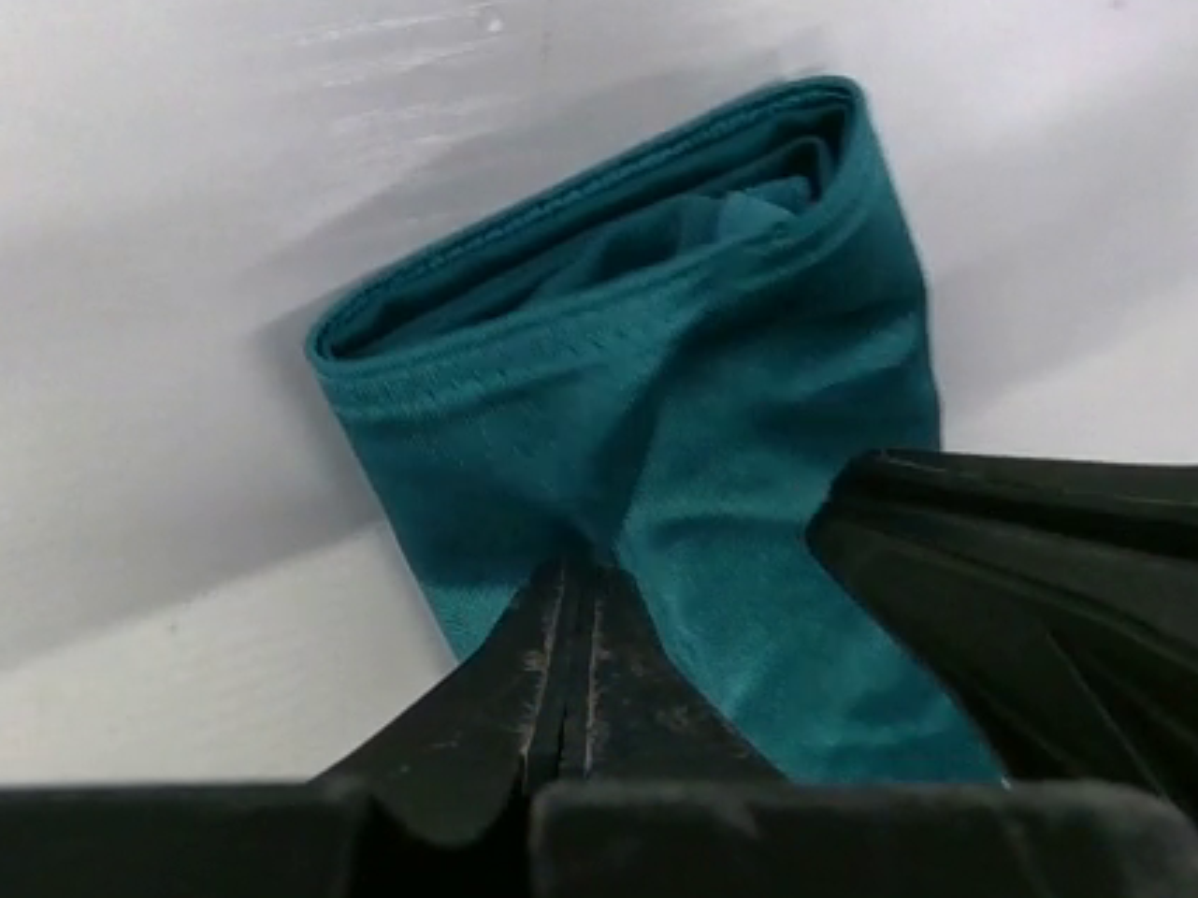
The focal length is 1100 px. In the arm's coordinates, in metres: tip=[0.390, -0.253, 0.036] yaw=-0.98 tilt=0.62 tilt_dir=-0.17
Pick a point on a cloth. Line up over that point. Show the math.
Cloth: at (635, 369)
Where the gripper would land: (554, 545)
Gap right in the picture ≈ 0.011 m
Gap up in the picture ≈ 0.026 m
Picture right, in the arm's axes = (cos(yaw), sin(yaw)) = (cos(-0.98), sin(-0.98)) = (0.557, -0.830)
Picture up, in the arm's axes = (-sin(yaw), cos(yaw)) = (0.830, 0.557)
Move = gap right × picture right + gap up × picture up = 0.011 × (0.557, -0.830) + 0.026 × (0.830, 0.557) = (0.028, 0.005) m
New position = tip + move = (0.390, -0.253) + (0.028, 0.005) = (0.418, -0.248) m
Length of the move = √(0.028² + 0.005²) = 0.028 m
Lined up before moving (within 0.02 m)? 0.028 ≥ 0.02, so no
